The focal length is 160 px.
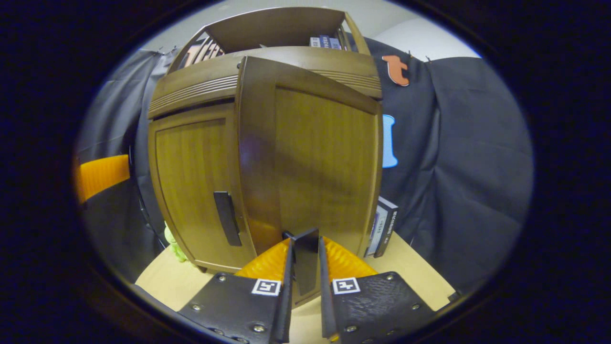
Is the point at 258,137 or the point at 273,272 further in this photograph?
the point at 258,137

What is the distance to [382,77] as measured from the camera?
513 mm

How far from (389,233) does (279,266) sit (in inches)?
9.69

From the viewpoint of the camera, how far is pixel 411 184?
0.647 m

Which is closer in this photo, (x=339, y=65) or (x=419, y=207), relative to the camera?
(x=339, y=65)

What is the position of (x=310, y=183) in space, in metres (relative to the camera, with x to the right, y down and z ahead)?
(0.003, 0.008, 0.142)

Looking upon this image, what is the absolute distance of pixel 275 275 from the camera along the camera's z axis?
0.076 meters

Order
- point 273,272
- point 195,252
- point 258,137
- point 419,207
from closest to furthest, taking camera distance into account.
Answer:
point 273,272, point 258,137, point 195,252, point 419,207

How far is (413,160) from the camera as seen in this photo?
24.04 inches

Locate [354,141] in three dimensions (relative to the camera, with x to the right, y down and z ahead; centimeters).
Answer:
(5.1, -4.1, 15.3)

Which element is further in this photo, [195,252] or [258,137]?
[195,252]

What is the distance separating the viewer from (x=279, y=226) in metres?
0.134

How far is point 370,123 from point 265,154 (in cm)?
12.4

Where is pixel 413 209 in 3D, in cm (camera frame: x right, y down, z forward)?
(58.1, 21.2, 67.0)

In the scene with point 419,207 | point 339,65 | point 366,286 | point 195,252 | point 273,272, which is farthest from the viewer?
point 419,207

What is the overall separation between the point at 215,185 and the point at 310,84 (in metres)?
0.153

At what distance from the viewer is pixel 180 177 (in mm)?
145

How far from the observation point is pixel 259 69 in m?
0.088

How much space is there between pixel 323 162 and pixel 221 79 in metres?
0.156

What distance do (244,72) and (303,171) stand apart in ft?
0.353

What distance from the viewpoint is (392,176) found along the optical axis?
2.132 feet

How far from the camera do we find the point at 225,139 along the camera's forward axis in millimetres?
139

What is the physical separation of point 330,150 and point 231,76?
5.62 inches
